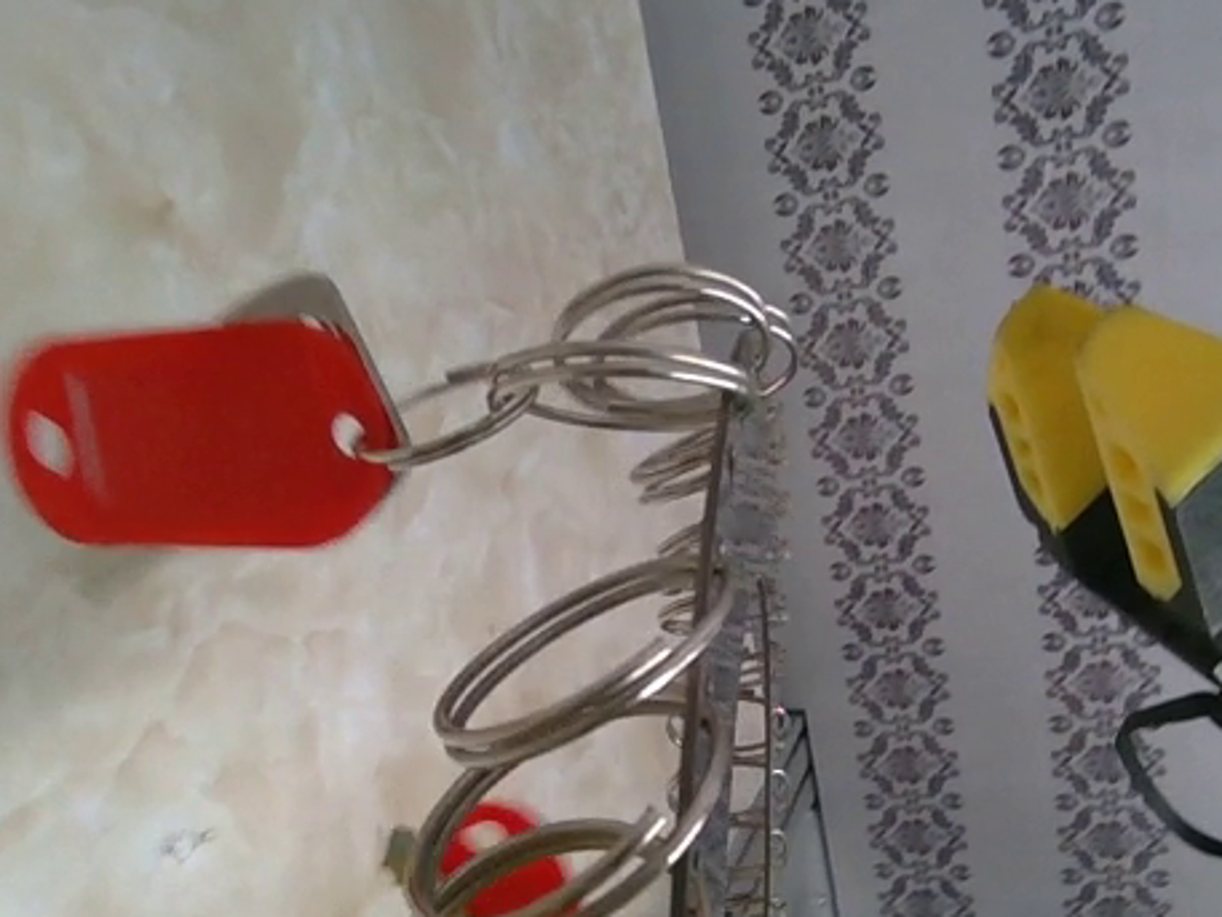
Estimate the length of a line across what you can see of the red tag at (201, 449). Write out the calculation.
Physical size ≈ 4.2 cm
Edge pixels: (201, 330), (201, 544)
Size in pixels = 544 − 330 = 214 px
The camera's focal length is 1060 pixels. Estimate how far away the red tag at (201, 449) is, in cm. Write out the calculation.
Distance = focal length × physical size ÷ size in pixels = 1060 × 4.2 ÷ 214 = 20.8 cm
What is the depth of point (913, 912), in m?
0.793
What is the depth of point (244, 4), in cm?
28.8
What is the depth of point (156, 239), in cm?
25.6
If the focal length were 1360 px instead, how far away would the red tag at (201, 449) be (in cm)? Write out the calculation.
Distance = focal length × physical size ÷ size in pixels = 1360 × 4.2 ÷ 214 = 26.7 cm
